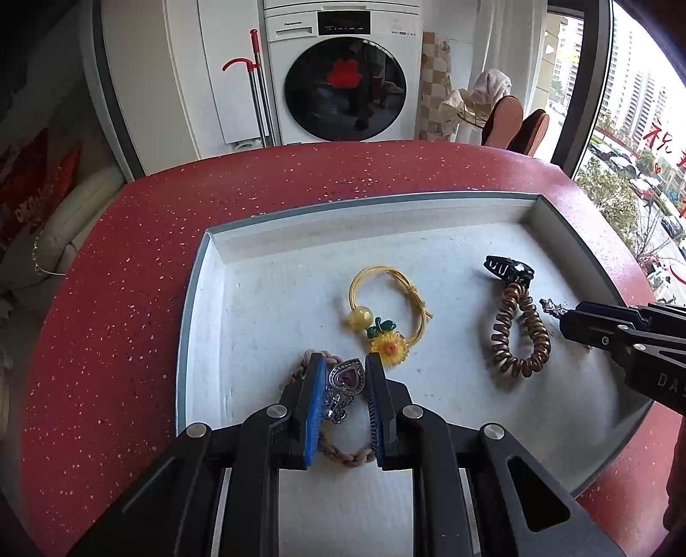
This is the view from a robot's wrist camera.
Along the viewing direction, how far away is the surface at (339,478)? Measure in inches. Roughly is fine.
About 4 inches.
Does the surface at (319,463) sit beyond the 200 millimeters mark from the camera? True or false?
False.
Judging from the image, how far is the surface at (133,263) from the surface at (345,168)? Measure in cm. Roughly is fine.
About 25 centimeters.
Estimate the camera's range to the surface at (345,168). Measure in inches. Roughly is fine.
About 11 inches.
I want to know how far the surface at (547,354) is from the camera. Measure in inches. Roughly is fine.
About 5 inches.
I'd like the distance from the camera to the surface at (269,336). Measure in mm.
About 151 millimeters.
